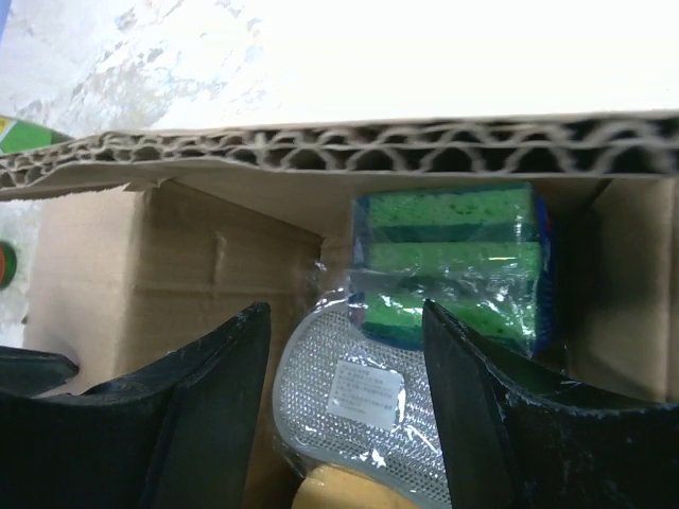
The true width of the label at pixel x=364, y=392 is 4 centimetres.
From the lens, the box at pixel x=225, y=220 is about 22 centimetres away.
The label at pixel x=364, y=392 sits 23 centimetres from the camera.
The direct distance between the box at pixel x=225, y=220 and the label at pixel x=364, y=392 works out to 12 centimetres.
